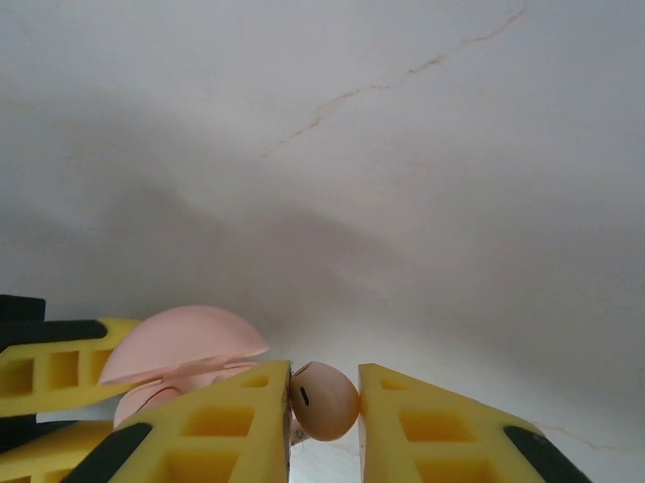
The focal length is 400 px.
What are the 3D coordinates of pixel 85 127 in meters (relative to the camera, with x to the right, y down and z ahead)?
(-0.135, -0.065, 0.226)

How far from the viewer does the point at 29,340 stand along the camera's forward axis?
0.374 ft

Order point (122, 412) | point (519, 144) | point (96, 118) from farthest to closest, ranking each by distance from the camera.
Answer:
point (96, 118)
point (519, 144)
point (122, 412)

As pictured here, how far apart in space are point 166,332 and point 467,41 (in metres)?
0.18

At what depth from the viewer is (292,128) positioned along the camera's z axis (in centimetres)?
19.8

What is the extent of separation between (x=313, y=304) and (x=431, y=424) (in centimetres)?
11.3

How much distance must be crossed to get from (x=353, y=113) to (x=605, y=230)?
121mm

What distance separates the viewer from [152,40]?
0.741 feet

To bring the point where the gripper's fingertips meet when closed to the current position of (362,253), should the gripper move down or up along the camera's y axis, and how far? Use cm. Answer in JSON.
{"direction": "up", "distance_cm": 2.8}

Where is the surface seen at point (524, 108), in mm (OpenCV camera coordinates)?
(92, -59, 176)

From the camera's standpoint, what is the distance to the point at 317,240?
0.19 meters

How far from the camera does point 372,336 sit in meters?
0.17

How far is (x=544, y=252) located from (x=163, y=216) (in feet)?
0.59

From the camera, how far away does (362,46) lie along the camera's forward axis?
198 mm

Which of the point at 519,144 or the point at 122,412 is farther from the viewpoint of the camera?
the point at 519,144

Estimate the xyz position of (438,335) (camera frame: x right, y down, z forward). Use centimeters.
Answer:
(5.1, 4.1, 16.8)

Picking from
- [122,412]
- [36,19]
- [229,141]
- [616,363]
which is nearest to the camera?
[122,412]

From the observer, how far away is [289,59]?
0.673 ft

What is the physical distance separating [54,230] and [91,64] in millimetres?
101

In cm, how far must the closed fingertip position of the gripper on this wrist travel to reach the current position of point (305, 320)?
8.8

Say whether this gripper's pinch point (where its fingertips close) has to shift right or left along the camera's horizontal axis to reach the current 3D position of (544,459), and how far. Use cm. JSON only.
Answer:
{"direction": "right", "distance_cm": 3.0}

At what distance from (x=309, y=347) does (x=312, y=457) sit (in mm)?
47

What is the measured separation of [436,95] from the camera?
0.609ft

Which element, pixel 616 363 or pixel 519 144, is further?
pixel 519 144

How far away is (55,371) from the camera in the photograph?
0.12 m

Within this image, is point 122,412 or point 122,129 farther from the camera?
point 122,129

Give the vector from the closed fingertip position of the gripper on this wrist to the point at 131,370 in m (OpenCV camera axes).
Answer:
(-0.052, 0.001, 0.011)
